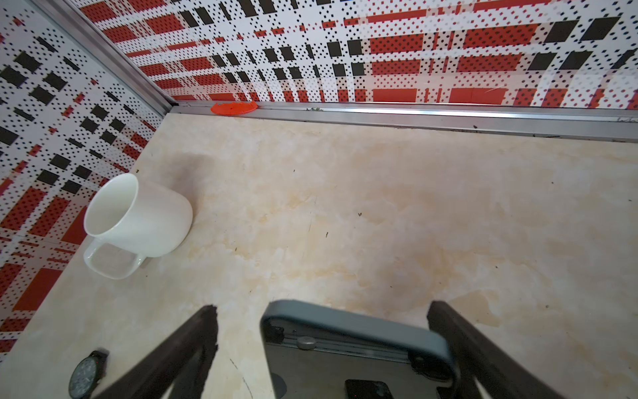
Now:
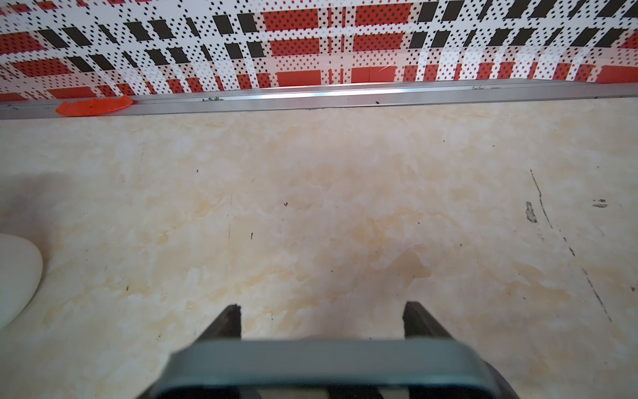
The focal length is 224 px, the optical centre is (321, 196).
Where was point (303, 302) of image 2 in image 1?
[360, 304]
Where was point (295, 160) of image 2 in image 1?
[375, 176]
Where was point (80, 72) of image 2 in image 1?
[229, 83]
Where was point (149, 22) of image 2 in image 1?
[279, 48]
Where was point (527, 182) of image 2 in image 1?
out of view
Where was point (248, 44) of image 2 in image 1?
[352, 64]
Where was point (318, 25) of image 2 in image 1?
[422, 48]
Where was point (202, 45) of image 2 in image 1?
[314, 65]
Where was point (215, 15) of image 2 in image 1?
[329, 42]
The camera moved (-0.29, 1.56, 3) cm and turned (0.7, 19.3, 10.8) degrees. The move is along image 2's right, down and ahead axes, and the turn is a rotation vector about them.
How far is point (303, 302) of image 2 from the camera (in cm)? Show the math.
In image 1: (360, 304)
Lens distortion: small, but non-square pixels can throw off triangulation
Depth ≈ 21.2 cm
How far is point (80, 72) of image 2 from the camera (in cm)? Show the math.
In image 1: (229, 83)
Lens distortion: small, but non-square pixels can throw off triangulation
Depth ≈ 33.1 cm
